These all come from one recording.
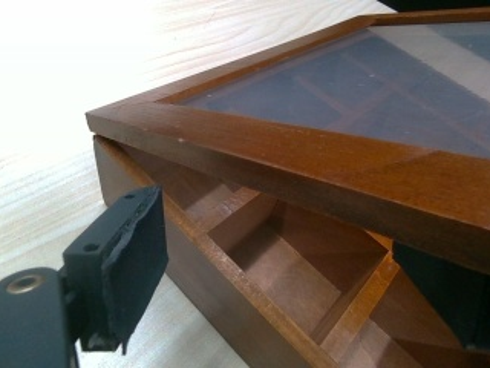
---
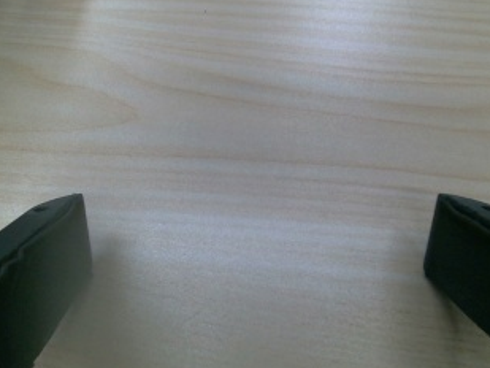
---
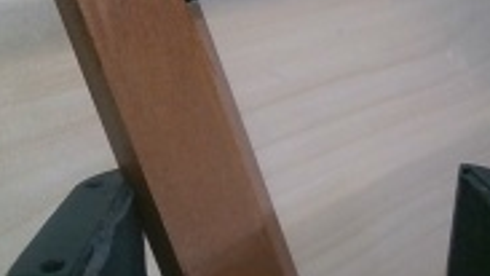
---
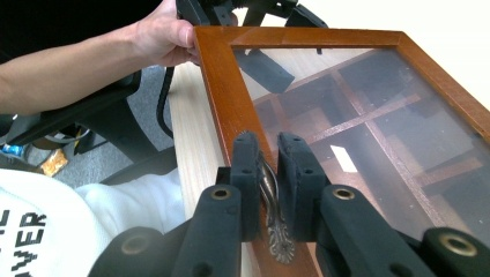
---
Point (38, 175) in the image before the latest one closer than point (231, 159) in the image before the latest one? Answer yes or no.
no
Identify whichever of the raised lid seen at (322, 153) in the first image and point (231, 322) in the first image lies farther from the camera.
point (231, 322) in the first image
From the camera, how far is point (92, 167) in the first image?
20.2 centimetres
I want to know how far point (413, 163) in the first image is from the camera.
6.8 centimetres
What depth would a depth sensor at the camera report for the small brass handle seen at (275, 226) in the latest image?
9.3 centimetres
